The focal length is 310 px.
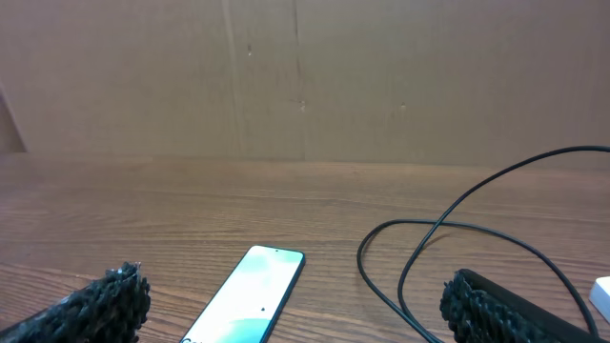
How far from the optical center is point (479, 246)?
37.8 cm

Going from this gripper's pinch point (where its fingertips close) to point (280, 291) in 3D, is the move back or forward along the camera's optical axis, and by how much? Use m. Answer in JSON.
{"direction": "forward", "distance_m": 0.232}

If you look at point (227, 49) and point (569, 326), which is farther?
point (227, 49)

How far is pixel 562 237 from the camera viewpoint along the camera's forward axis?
380 mm

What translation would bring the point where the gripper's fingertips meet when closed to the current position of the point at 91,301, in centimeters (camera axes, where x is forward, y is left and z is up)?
(-2.5, 4.8, 0.5)

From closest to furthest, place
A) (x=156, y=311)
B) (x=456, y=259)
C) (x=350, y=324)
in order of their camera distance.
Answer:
(x=350, y=324), (x=156, y=311), (x=456, y=259)

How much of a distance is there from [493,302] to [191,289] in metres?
0.341

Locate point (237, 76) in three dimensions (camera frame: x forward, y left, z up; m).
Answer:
(0.632, 0.132, 0.191)

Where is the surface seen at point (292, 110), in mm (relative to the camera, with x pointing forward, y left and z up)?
(629, 20, 122)

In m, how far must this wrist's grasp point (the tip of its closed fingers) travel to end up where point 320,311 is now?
0.242

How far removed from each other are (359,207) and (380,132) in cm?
18.8

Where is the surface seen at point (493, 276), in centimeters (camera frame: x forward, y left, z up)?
(33.2, -20.7, -11.6)

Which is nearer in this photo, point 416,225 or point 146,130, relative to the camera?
point 416,225

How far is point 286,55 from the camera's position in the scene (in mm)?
591

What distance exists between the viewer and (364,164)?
0.629 meters

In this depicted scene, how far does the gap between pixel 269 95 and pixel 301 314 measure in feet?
1.452

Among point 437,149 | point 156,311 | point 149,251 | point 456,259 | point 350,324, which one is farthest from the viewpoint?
point 437,149

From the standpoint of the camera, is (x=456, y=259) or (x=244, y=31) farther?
(x=244, y=31)

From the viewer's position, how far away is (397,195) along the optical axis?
0.503m

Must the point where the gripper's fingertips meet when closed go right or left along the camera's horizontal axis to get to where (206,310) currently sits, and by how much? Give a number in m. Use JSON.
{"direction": "left", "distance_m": 0.097}

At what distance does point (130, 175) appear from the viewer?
66.6cm

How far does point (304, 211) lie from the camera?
48.2cm

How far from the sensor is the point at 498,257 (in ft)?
1.176

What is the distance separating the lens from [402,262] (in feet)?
1.194

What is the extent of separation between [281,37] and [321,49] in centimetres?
7.9

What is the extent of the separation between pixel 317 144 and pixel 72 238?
44.8 cm

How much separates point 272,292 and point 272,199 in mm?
215
